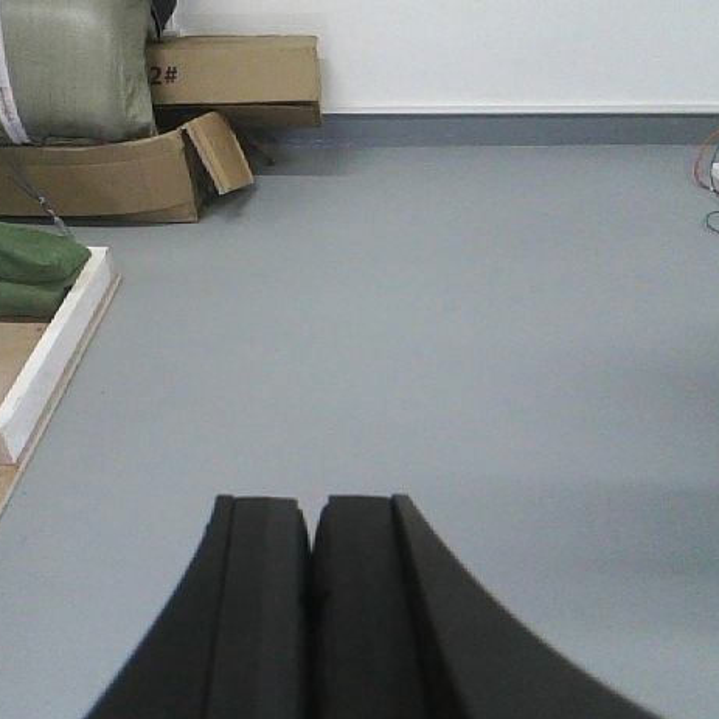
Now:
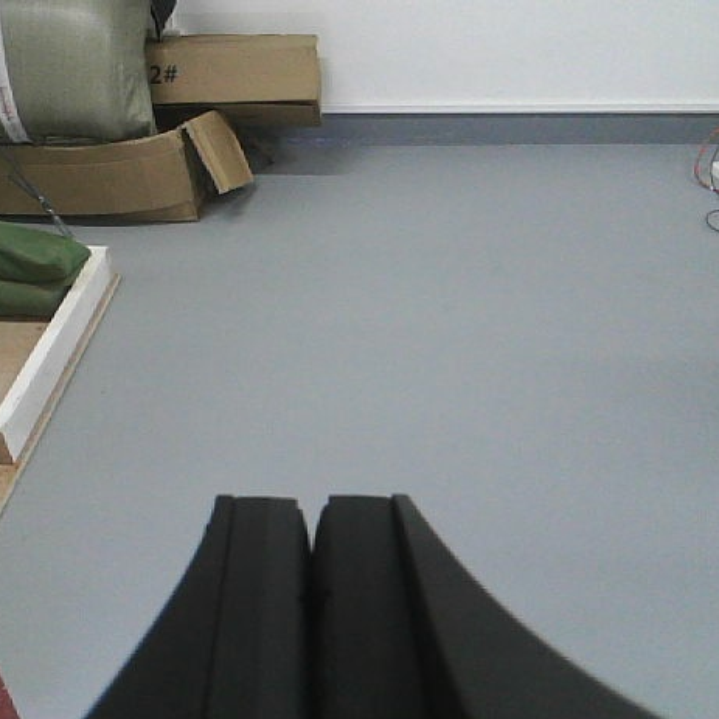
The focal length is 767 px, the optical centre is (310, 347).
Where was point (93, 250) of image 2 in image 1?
[94, 251]
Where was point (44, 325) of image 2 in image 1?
[44, 326]
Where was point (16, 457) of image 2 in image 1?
[16, 458]
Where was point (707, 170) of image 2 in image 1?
[707, 171]
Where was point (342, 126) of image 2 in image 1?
[342, 127]
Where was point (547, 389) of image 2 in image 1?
[547, 389]
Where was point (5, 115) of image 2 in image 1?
[6, 116]
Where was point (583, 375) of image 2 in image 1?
[583, 375]
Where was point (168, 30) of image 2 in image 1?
[168, 31]
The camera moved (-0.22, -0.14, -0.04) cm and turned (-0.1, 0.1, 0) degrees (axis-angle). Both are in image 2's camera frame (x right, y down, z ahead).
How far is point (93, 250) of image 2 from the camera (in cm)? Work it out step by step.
In image 1: (94, 251)
Lens distortion: small
Without the rotation = (94, 251) rotated by (0.1, -0.1, 0) degrees = (93, 250)
Shift in x = 93 - 93 = 0 px, too small to triangulate
Estimated depth ~ 187.4 cm
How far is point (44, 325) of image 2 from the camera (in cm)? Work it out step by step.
In image 1: (44, 326)
Lens distortion: small
Without the rotation = (44, 326) rotated by (0.1, -0.1, 0) degrees = (42, 325)
Shift in x = 42 - 44 = -2 px, too small to triangulate
Estimated depth ~ 176.3 cm
